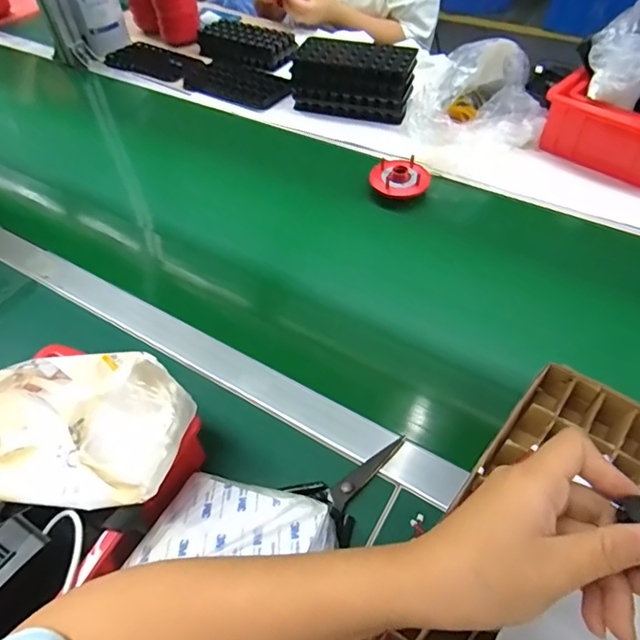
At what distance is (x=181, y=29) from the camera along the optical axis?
1.062 meters

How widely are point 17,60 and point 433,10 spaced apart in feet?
4.649

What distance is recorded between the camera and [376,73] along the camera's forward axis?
0.772 meters

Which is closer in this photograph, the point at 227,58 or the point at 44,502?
the point at 44,502

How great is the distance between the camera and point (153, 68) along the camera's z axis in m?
1.027

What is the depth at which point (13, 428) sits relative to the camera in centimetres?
38.1

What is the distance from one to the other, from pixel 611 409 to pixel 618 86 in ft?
1.611

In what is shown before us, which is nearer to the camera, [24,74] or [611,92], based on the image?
[611,92]

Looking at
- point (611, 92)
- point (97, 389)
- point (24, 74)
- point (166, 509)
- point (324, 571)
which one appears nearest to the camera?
point (324, 571)

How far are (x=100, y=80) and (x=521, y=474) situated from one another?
125.0 centimetres

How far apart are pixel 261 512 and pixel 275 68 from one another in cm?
91.1

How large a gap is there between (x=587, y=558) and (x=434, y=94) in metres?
0.733

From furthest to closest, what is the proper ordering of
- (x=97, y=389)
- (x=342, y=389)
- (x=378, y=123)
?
(x=342, y=389) > (x=378, y=123) > (x=97, y=389)

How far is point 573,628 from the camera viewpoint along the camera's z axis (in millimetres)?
309

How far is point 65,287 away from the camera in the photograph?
1.967ft

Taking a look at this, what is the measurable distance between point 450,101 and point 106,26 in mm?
778

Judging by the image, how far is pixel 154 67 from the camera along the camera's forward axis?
3.371 feet

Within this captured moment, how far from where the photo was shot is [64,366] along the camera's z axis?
347 millimetres

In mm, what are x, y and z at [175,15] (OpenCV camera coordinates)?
(-317, -668, 1050)

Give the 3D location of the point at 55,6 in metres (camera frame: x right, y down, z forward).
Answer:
(-0.542, -0.644, 0.983)

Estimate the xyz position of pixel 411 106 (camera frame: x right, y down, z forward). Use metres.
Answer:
(0.151, -0.353, 0.791)

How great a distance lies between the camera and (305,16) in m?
1.116

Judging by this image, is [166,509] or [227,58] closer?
[166,509]
